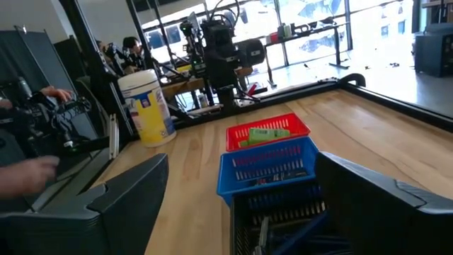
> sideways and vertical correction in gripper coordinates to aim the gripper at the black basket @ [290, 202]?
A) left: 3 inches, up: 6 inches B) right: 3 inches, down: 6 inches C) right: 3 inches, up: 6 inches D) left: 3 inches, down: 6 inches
B
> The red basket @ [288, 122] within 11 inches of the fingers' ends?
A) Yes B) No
B
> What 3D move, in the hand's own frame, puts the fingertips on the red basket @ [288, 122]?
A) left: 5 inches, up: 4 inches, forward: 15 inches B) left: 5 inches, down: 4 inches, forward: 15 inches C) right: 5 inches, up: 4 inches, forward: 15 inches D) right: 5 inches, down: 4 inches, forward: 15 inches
D
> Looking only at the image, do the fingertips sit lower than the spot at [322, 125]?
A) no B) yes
B
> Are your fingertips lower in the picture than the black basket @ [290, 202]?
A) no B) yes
A
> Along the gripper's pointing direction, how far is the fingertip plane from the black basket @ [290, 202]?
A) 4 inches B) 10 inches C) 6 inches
C
